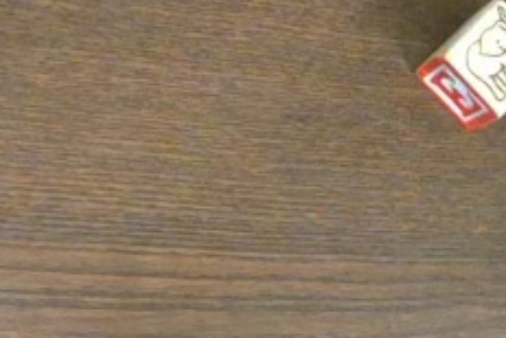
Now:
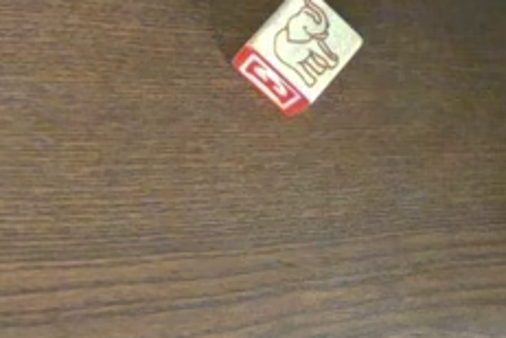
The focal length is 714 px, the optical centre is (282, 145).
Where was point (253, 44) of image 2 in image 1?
[444, 55]
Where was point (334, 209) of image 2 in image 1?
out of view
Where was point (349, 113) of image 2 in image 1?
out of view
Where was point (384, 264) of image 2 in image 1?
out of view
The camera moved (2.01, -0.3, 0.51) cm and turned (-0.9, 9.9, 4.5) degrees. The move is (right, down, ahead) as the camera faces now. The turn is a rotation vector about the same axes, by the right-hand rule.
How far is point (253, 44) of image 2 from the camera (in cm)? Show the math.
In image 1: (444, 55)
Lens distortion: small
With the camera's turn undone = (444, 55) rotated by (0.9, -9.9, -4.5) degrees = (311, 38)
Disparity in x = 311 − 253 = 58 px
Pixels from centre = 311 − 282 = 29 px
Depth = (focal length × move right − pixels from centre × move ahead) / disparity = (714 × 2.01 − 29 × 0.51) / 58 = (1435.14 − 14.79) / 58 = 1420.35 / 58 = 24.5 cm
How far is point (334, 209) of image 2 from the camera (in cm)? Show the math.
In image 1: out of view, so can't triangulate
Depth by eye ≈ 27.2 cm
